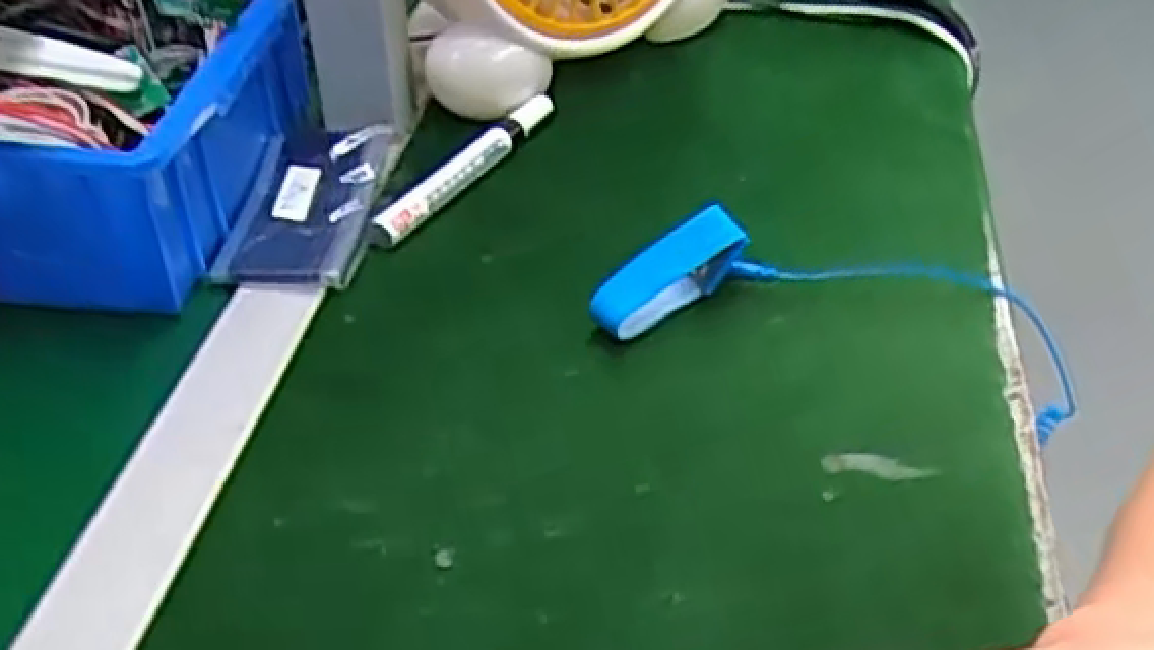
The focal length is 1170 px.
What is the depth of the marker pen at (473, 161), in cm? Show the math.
Opposite edges: (370, 243), (551, 98)
Physical span parallel to the image plane ≈ 11.7 cm
Span in pixels = √((551 - 370)² + (243 - 98)²) = 232 px
Distance = focal length · physical span / span in pixels = 1170 · 11.7 / 232 = 59.0 cm
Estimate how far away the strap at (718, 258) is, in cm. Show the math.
Opposite edges: (593, 292), (1075, 407)
Physical span parallel to the image plane ≈ 22.0 cm
Span in pixels = √((1075 - 593)² + (407 - 292)²) = 496 px
Distance = focal length · physical span / span in pixels = 1170 · 22.0 / 496 = 51.9 cm
